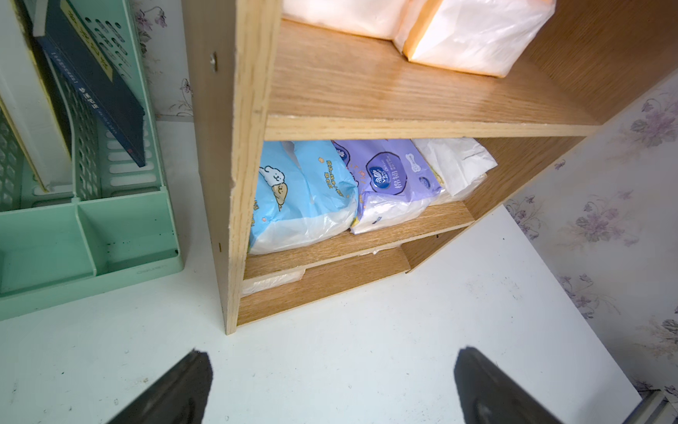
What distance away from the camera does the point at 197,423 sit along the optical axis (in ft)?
0.279

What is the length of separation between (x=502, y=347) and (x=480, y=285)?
10.9 centimetres

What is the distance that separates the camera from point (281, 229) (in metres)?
0.199

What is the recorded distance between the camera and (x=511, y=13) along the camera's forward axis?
0.493ft

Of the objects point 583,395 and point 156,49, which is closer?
point 156,49

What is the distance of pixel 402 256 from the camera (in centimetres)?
47.4

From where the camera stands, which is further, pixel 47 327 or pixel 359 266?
pixel 359 266

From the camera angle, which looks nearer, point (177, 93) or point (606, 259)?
point (177, 93)

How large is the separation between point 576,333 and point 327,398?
0.570 metres

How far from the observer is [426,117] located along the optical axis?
0.427 ft

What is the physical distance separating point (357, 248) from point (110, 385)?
29.7 cm

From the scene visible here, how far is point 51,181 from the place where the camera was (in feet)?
1.069

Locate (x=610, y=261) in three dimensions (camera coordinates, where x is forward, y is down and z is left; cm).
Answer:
(61.0, 10.8, -63.1)

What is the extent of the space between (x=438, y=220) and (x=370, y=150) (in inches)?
5.25

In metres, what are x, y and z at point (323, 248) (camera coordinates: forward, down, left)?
(0.248, 0.032, 0.015)

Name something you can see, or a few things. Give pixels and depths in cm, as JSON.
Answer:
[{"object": "cream-yellow packs", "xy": [469, 34], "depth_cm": 15.3}, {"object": "worktop", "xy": [370, 306], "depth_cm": 42.3}]

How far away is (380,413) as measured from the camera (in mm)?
346

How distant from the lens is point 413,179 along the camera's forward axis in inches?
10.09
